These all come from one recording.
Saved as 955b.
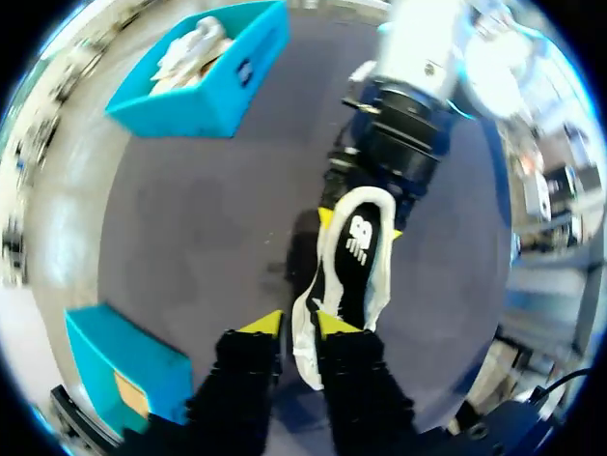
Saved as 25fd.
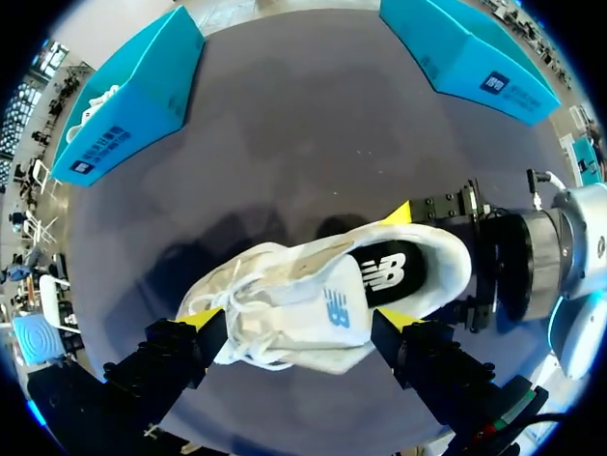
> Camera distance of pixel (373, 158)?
About 0.228 meters.
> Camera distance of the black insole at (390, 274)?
About 0.178 meters.
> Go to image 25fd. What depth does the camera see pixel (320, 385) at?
About 0.208 meters.
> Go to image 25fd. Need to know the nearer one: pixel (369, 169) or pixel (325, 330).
Pixel (325, 330).
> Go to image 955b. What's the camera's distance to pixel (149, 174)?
About 0.331 meters.
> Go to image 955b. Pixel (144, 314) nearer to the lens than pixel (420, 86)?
No.
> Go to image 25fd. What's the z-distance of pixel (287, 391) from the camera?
About 0.211 meters.
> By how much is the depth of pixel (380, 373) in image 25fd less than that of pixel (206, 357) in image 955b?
0.080 meters.
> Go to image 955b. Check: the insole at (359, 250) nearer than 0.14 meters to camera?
No.
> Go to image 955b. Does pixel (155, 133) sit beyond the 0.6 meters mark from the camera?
No.
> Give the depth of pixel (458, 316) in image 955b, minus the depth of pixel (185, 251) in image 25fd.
0.037 meters.
